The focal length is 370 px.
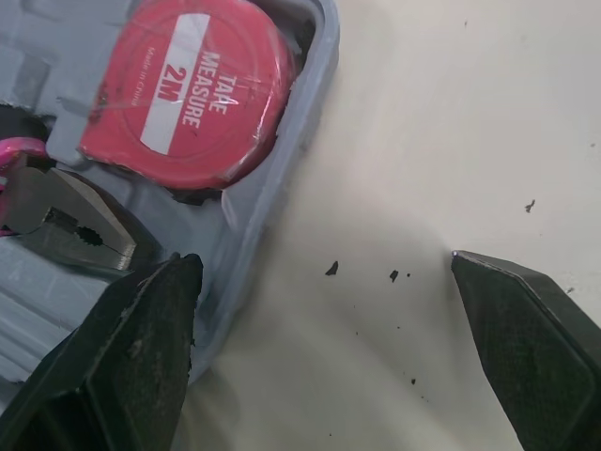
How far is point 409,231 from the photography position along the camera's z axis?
10.1 cm

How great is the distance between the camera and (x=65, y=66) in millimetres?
107

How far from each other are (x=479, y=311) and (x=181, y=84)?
0.289ft

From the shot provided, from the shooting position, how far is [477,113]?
0.10 meters

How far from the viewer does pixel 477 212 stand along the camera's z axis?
0.324 feet

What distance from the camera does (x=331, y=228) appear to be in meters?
0.10

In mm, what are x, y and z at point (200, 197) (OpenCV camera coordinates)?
(-28, -8, 102)

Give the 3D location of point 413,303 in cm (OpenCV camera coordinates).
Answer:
(3.1, 2.0, 10.0)

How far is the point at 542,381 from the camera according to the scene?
0.06 metres

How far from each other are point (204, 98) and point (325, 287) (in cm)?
6.0

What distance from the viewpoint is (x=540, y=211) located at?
0.10 metres

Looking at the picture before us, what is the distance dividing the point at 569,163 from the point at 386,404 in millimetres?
80

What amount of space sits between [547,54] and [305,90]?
0.222 feet

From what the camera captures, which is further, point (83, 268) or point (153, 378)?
point (83, 268)

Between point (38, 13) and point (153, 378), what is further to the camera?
point (38, 13)

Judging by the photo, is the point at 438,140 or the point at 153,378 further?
the point at 438,140

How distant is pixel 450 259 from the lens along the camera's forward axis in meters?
0.10

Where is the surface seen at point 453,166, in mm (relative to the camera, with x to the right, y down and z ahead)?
(42, -17, 100)

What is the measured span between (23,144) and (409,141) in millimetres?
113

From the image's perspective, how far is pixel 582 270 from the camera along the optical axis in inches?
3.70

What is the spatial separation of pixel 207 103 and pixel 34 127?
6.4 centimetres
